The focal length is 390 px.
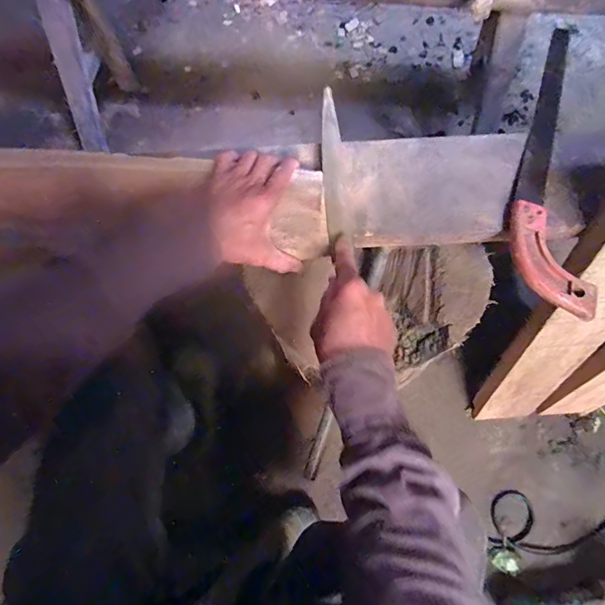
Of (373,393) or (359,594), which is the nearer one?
(359,594)

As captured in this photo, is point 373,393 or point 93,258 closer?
point 373,393

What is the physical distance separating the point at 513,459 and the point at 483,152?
0.68 meters

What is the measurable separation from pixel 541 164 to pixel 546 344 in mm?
291

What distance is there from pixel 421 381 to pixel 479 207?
1.601 ft

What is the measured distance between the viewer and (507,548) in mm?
784

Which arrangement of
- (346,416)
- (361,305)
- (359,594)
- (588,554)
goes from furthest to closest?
1. (588,554)
2. (361,305)
3. (346,416)
4. (359,594)

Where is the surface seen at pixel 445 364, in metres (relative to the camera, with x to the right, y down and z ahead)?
(0.320, 0.139, 0.863)

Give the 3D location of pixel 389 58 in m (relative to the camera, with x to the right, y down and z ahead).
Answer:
(0.273, -0.760, 1.205)

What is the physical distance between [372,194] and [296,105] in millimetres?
792

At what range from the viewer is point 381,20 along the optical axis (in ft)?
4.06

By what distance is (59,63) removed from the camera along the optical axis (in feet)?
2.51

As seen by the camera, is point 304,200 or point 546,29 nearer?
point 304,200

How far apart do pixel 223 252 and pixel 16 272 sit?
29.0 cm

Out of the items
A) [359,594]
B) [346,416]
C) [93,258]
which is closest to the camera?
[359,594]

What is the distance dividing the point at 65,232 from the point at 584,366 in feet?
2.77

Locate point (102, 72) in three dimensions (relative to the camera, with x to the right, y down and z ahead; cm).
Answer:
(-51.6, -59.5, 99.9)

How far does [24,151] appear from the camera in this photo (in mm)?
483

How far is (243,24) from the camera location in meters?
1.21

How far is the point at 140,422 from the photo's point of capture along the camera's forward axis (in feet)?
1.79

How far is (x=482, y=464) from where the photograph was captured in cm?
86.7

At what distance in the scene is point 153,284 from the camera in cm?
52.1

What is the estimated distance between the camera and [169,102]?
45.18 inches
